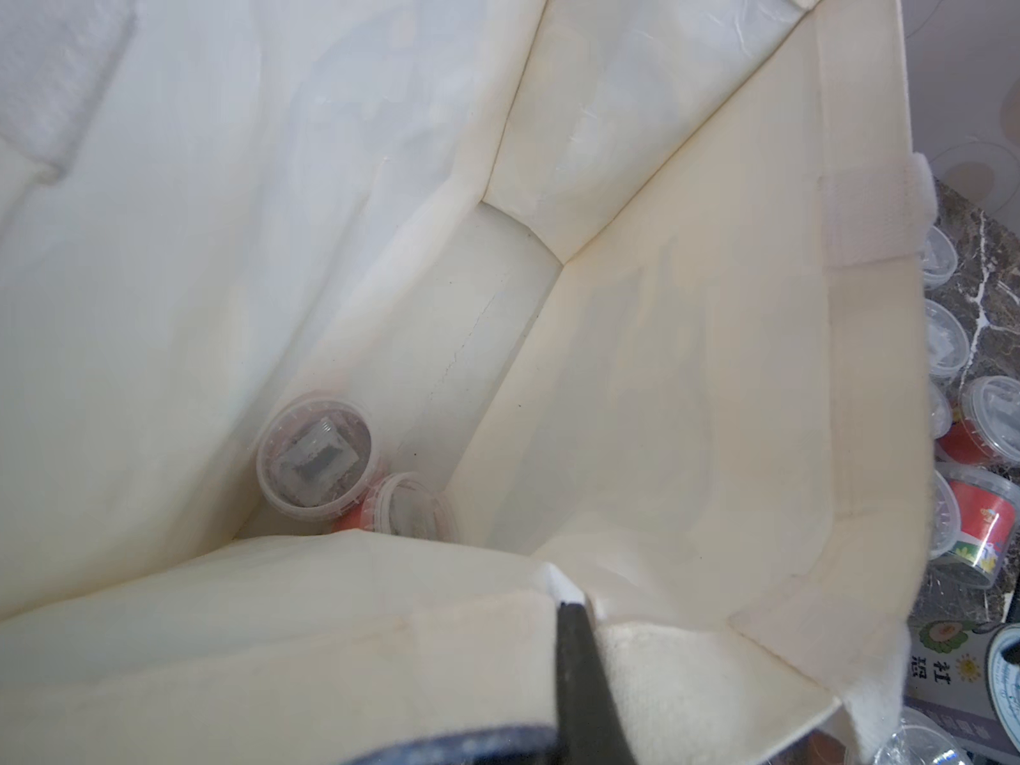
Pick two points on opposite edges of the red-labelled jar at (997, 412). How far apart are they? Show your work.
Actual size: about 7.2 cm
Edges: (996, 465), (999, 376)
Size in the image = sqrt((999 - 996)^2 + (465 - 376)^2) = 89 px
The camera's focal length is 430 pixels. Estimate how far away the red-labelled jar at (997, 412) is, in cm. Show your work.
Distance from the camera = focal length * actual size / size in the image = 430 * 7.2 / 89 = 34.8 cm
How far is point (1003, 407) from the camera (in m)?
0.348
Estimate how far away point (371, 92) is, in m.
0.170
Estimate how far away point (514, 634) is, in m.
0.074
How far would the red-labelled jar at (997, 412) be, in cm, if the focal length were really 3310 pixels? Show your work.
Distance from the camera = focal length * actual size / size in the image = 3310 * 7.2 / 89 = 267.8 cm
